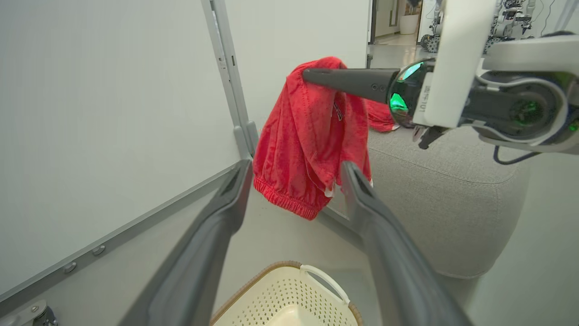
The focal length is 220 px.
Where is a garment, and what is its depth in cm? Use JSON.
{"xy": [314, 131], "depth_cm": 21.4}
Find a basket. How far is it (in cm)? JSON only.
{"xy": [282, 299], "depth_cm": 50.2}
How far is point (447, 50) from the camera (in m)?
0.117
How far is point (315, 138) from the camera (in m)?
0.216
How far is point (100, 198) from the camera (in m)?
0.639
